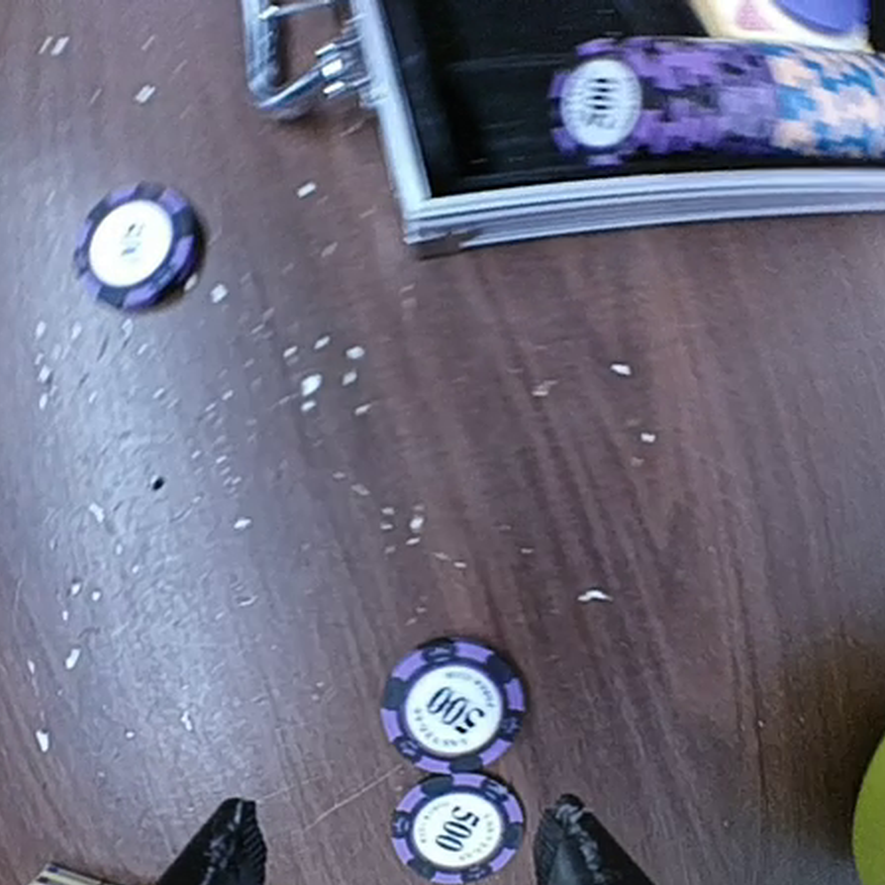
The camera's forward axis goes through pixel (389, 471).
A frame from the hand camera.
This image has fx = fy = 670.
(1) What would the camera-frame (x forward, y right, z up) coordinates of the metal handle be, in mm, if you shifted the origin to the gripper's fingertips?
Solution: (75, -16, 166)
